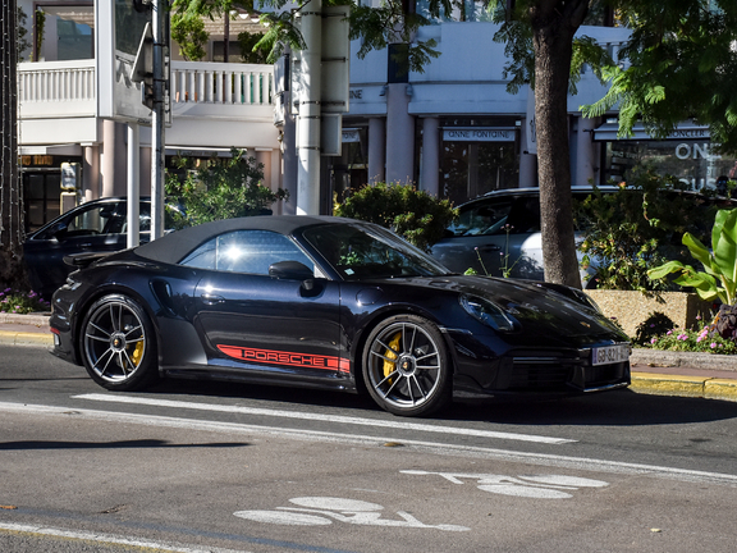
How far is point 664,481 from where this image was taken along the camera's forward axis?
5.28 m

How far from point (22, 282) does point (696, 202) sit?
833 centimetres

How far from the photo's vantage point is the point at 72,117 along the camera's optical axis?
23.9 m

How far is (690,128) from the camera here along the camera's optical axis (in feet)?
69.1

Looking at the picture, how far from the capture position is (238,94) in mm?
23534

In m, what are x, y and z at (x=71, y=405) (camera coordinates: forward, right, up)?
(7.39, -2.05, -0.89)

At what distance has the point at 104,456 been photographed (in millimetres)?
5681

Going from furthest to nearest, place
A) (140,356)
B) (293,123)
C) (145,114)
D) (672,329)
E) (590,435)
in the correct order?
(293,123) → (145,114) → (672,329) → (140,356) → (590,435)

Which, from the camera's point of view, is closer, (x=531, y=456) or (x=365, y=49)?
(x=531, y=456)

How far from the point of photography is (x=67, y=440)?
6.11 metres

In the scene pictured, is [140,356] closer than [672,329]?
Yes

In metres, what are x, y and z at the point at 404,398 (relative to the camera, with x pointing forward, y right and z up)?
(7.02, 0.24, -0.80)

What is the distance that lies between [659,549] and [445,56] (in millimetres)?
19395

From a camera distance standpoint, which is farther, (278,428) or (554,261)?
(554,261)

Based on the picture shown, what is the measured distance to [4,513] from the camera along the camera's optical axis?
450 cm

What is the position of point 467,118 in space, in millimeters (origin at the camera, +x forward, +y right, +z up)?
(22963, 2118, 3375)

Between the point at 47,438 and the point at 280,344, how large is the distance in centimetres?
174

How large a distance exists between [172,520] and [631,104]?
335 inches

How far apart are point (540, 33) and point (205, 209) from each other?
15.5 ft

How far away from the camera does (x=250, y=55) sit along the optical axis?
2775 cm

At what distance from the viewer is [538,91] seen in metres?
11.1

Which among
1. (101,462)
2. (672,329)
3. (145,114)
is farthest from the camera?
(145,114)

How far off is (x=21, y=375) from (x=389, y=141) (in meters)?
15.2
